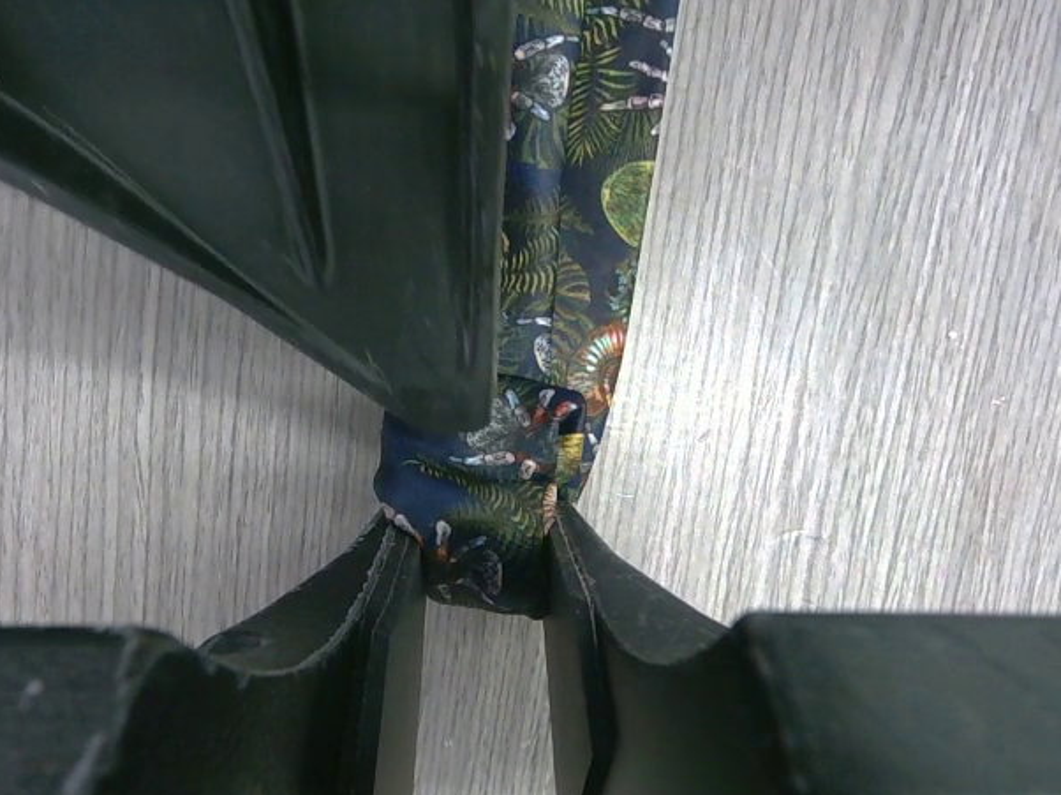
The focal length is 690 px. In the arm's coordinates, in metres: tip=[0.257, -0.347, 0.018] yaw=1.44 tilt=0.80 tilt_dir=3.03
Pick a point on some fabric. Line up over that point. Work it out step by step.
Fabric: at (474, 494)
Going straight down, the gripper lands at: (483, 511)
Gap right in the picture ~ 0.000 m
Gap up in the picture ~ 0.009 m
Picture right, in the arm's axes = (cos(yaw), sin(yaw)) = (cos(1.44), sin(1.44)) = (0.130, 0.991)
Picture up, in the arm's axes = (-sin(yaw), cos(yaw)) = (-0.991, 0.130)
Move = gap right * picture right + gap up * picture up = 0.000 * (0.130, 0.991) + 0.009 * (-0.991, 0.130) = (-0.009, 0.001) m
Goal = tip + move = (0.257, -0.347) + (-0.009, 0.001) = (0.248, -0.346) m
Distance to move = sqrt((-0.009)**2 + 0.001**2) = 0.009 m
Lined up already (within 0.02 m)? 0.009 < 0.02, so yes
